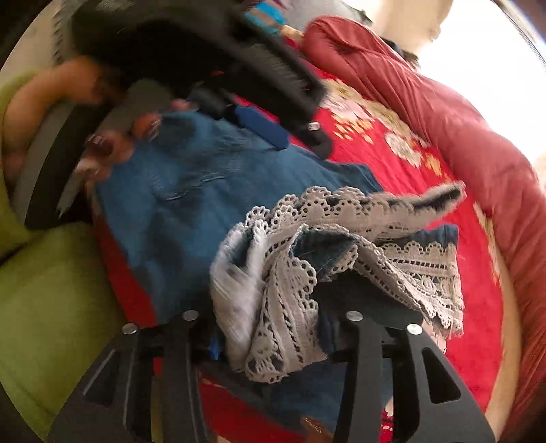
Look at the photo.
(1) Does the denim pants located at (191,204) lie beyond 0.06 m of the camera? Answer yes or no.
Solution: yes
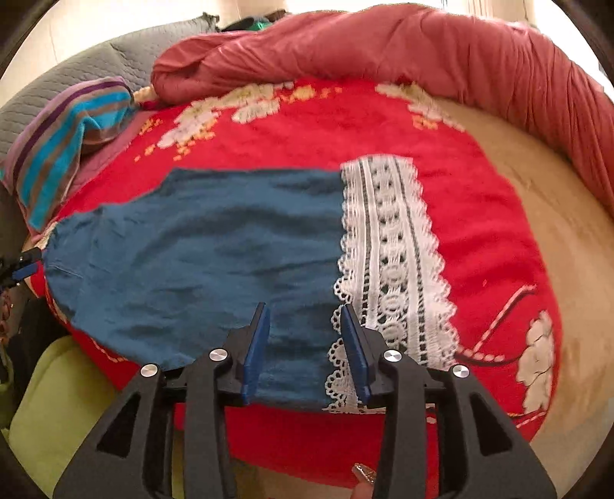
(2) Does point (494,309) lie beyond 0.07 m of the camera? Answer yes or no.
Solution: yes
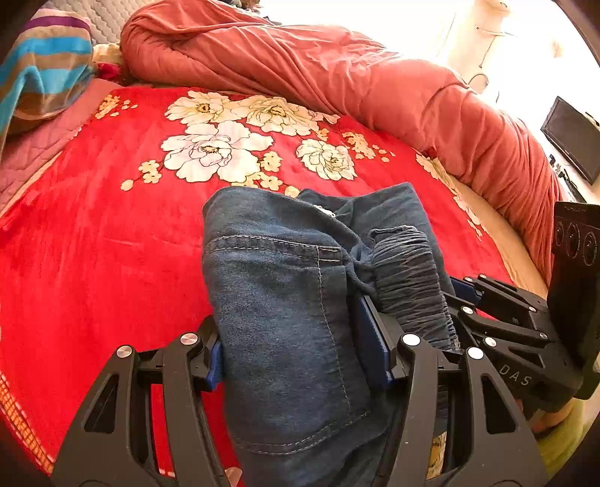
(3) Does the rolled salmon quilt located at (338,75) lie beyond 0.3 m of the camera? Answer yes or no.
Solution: yes
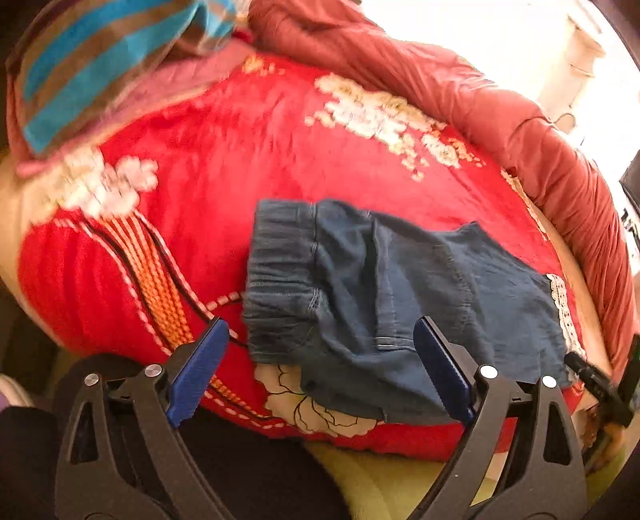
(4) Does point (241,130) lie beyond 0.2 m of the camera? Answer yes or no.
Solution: yes
